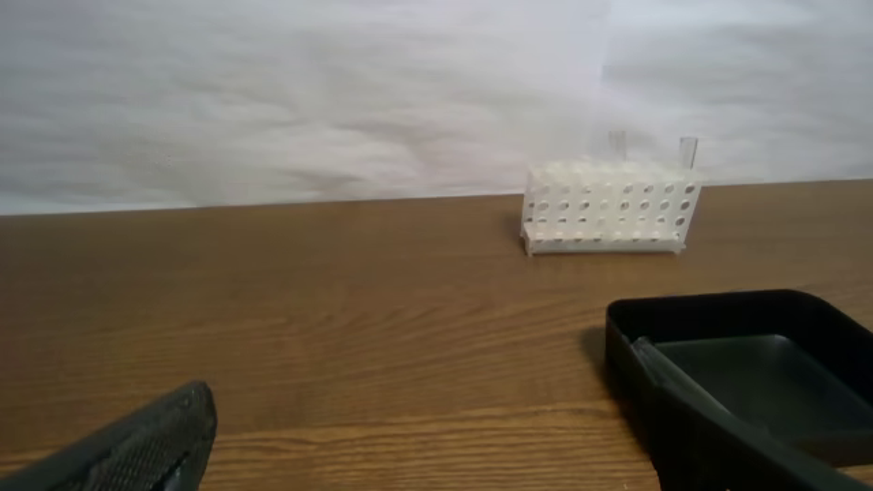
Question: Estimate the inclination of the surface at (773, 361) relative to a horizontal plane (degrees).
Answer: 1

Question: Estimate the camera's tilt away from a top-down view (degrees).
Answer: 61

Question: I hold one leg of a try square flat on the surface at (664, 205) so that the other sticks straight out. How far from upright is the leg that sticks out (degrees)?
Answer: 90

